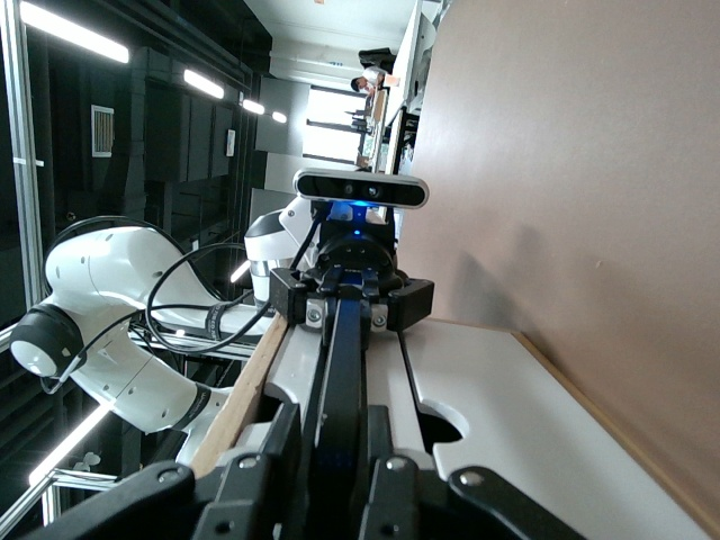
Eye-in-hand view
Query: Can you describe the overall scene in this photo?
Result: The view is turned sideways and shows a white robot arm with black cables beside a black gripper with a camera mounted on it. White panels with wooden edges and a plain brownish surface fill the right side. In the background there is a dark ceiling area with bright strip lights, and a person near some windows.
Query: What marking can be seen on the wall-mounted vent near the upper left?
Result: Parallel slats or lines
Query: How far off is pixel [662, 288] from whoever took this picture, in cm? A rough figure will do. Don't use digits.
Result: twenty-two centimetres
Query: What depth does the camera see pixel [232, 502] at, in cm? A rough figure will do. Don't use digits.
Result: ten centimetres
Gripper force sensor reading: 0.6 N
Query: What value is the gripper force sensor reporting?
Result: 0.6 N
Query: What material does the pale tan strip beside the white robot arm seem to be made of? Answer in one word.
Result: Wood
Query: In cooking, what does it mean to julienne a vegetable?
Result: Cut it into thin matchstick strips
